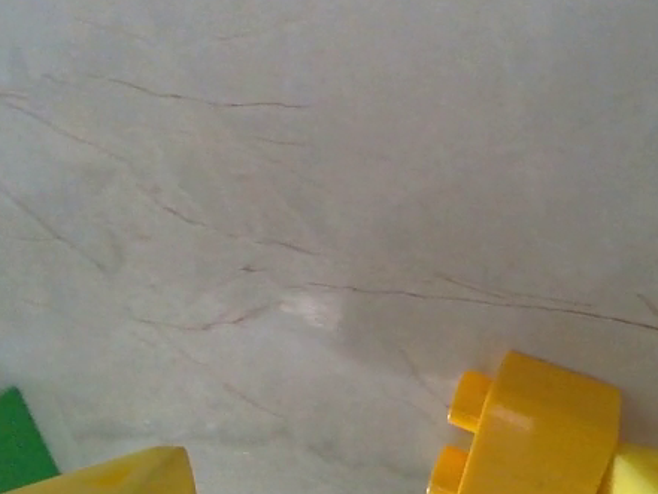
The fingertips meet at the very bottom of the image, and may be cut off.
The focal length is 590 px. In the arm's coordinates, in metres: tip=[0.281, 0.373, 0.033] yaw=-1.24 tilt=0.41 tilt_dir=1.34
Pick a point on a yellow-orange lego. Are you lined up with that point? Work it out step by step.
Yellow-orange lego: pixel (528, 484)
Where the gripper would land: (423, 416)
Offset right in the image ≈ 0.021 m
Offset up in the image ≈ 0.000 m
Image right, in the arm's axes = (cos(yaw), sin(yaw)) = (cos(-1.24), sin(-1.24)) = (0.325, -0.946)
Image up, in the arm's axes = (-sin(yaw), cos(yaw)) = (0.946, 0.325)
Move = offset right · image right + offset up · image up = 0.021 · (0.325, -0.946) + 0.000 · (0.946, 0.325) = (0.007, -0.020) m
Target = tip + move = (0.281, 0.373) + (0.007, -0.020) = (0.288, 0.353) m
Distance to move = √(0.007² + (-0.020)²) = 0.021 m
Lined up (within 0.02 m)? 0.021 ≥ 0.02, so no
